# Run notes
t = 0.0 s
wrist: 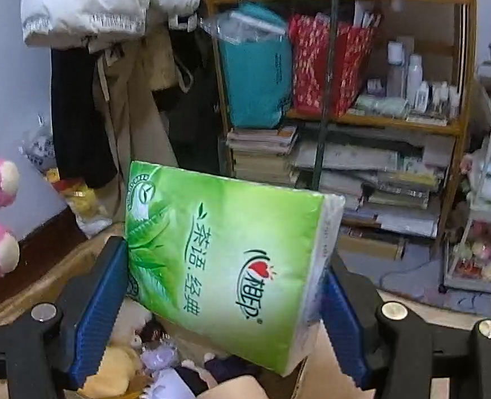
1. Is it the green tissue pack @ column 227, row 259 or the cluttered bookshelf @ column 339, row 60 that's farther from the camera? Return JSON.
{"answer": "cluttered bookshelf"}
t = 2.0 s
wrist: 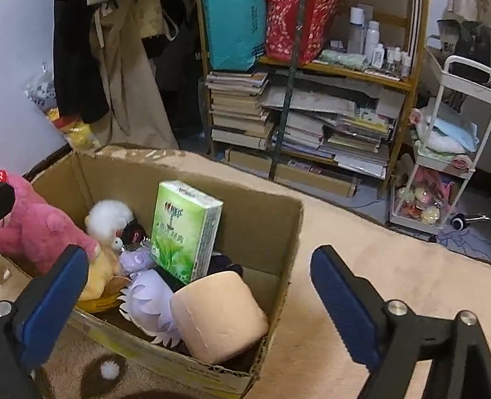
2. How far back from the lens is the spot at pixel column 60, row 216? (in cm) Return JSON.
{"answer_cm": 18}
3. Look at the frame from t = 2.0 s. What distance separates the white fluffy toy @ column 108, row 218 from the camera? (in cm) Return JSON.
{"answer_cm": 27}
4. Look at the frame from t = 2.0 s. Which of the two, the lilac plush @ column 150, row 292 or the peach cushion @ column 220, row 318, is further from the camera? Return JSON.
{"answer": "lilac plush"}
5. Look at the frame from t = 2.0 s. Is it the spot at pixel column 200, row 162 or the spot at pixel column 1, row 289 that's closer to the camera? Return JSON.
{"answer": "spot at pixel column 1, row 289"}
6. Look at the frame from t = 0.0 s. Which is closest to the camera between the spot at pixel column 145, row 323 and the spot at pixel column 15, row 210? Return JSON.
{"answer": "spot at pixel column 145, row 323"}
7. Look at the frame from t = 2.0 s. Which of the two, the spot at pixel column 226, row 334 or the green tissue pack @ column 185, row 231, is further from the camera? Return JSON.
{"answer": "green tissue pack @ column 185, row 231"}
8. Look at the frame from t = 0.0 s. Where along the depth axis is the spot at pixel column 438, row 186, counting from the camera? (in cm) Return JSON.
{"answer_cm": 87}
